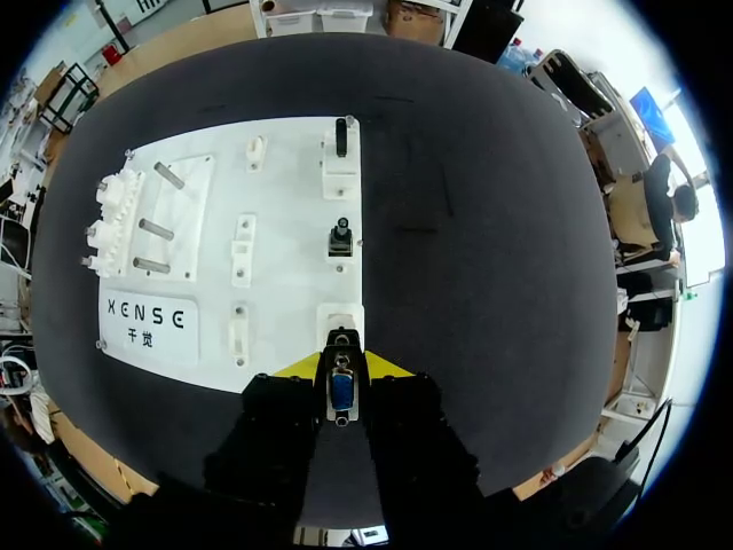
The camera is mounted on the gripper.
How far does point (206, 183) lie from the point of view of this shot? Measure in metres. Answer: approx. 0.181 m
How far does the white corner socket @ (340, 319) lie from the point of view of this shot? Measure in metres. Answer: approx. 0.146 m
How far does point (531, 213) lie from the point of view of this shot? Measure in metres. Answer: approx. 0.219 m
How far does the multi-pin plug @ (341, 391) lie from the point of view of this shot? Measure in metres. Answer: approx. 0.105 m
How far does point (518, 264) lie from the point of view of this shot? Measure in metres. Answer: approx. 0.209 m
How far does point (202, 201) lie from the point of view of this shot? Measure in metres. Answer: approx. 0.179 m
